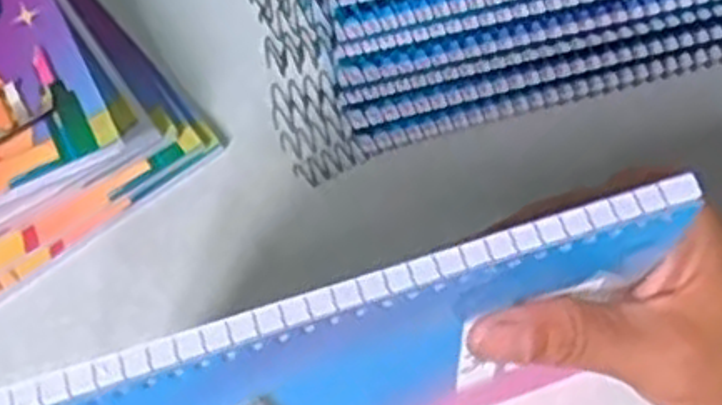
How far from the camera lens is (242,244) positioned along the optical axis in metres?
0.407

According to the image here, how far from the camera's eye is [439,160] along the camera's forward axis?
418 millimetres

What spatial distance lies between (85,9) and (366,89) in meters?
0.133

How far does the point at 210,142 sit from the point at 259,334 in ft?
0.648

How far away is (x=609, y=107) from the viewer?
1.374 ft

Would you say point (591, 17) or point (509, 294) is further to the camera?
point (591, 17)

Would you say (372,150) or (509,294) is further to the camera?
(372,150)

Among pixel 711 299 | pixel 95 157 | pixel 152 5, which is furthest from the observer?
pixel 152 5

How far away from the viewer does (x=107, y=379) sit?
0.233 meters

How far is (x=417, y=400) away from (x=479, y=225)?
113 mm

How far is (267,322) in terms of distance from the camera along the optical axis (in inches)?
9.34

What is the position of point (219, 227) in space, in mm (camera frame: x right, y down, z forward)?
(-56, 10, 410)

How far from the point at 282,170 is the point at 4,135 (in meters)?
0.106

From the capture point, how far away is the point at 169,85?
435 millimetres

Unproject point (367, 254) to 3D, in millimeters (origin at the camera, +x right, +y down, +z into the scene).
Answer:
(3, 20, 412)

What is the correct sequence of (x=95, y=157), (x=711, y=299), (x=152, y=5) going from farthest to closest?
(x=152, y=5), (x=95, y=157), (x=711, y=299)

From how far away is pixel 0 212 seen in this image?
1.230 feet

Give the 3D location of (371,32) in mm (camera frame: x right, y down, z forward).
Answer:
(4, -61, 377)

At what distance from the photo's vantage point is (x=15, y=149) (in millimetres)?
380

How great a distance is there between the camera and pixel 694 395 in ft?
0.933

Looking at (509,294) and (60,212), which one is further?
(60,212)
